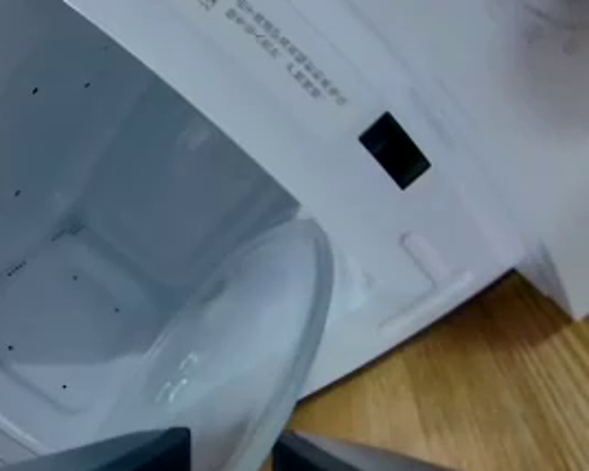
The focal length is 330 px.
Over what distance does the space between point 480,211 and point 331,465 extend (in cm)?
8.9

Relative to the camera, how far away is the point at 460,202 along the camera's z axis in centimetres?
10.4

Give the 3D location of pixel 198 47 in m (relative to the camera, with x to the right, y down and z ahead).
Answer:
(-0.025, -0.053, 0.083)

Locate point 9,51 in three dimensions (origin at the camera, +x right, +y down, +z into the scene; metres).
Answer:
(-0.112, -0.080, 0.098)

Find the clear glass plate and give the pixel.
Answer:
[248, 334]

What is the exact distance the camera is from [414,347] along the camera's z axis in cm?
14.6

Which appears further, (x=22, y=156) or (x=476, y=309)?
(x=22, y=156)

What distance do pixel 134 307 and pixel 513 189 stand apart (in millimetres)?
387

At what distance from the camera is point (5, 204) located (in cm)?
20.0

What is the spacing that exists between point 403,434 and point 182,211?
1.041 feet

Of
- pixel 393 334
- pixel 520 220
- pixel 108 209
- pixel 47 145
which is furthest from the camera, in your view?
pixel 108 209

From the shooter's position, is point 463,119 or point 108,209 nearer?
point 463,119

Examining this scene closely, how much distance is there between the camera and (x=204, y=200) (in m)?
0.358

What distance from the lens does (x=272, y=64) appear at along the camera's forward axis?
0.086 meters

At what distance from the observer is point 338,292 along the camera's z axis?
0.426 feet

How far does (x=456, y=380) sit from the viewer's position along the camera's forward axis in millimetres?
121

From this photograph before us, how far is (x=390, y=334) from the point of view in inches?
5.07

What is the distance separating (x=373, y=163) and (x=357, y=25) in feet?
0.125
